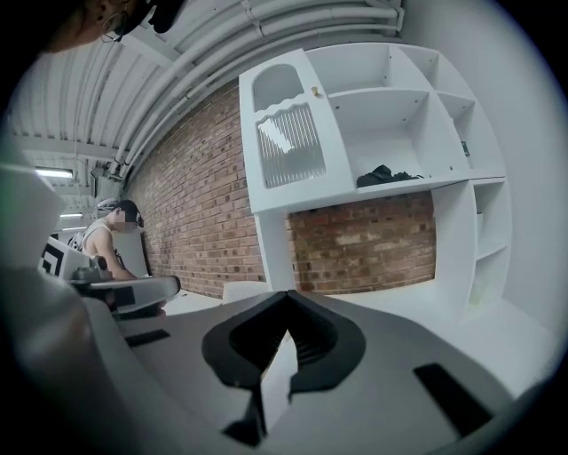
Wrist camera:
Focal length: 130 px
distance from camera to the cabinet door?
0.360 metres.
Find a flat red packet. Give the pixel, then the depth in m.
Not visible.
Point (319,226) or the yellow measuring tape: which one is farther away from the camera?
Not in the image.
